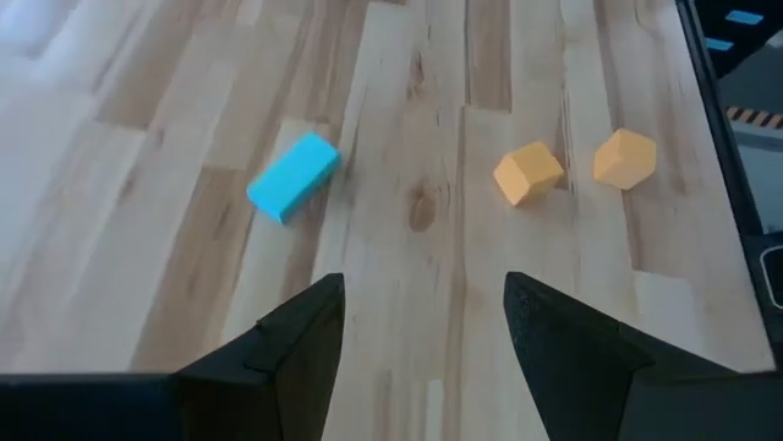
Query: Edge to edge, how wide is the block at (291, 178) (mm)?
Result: about 30 millimeters
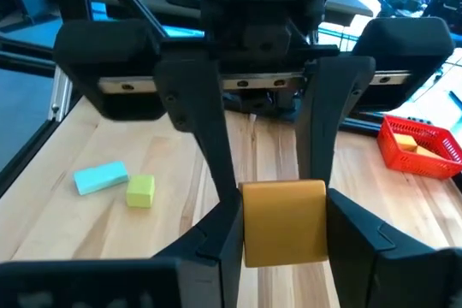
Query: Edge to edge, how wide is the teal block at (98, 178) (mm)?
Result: about 32 millimeters
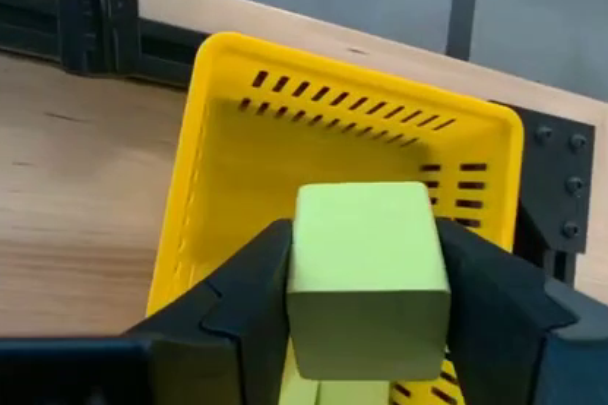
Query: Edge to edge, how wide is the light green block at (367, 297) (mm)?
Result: about 29 millimeters
